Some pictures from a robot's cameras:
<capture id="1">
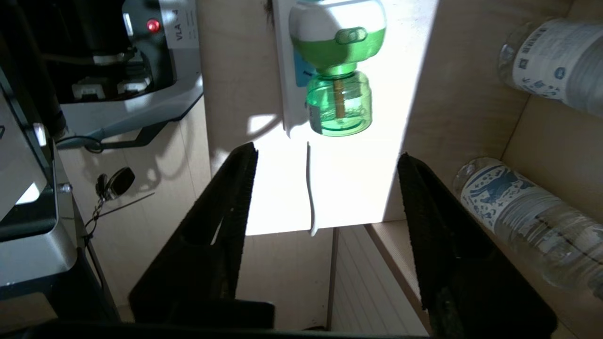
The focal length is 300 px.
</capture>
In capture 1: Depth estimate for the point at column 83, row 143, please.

29.9 inches

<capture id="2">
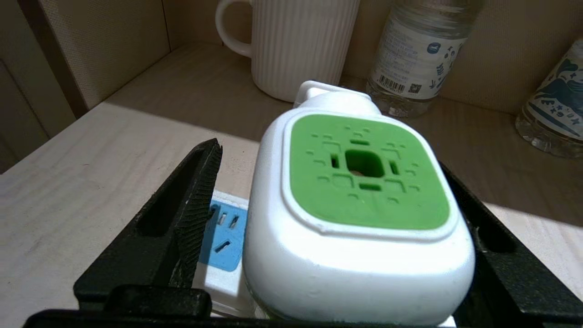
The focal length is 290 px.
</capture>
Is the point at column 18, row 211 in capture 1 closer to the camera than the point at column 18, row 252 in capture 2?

no

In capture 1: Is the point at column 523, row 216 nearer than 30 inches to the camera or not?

yes

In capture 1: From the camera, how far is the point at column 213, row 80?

10.6 inches

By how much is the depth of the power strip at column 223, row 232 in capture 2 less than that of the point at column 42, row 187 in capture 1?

5.4 inches

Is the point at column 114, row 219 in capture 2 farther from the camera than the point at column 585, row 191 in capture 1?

no

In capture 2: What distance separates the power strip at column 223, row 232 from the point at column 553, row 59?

13.2 inches

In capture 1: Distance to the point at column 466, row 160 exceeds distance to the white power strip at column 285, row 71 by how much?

4.7 inches

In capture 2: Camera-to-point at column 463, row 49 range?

11.4 inches

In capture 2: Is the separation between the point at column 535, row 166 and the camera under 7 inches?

no

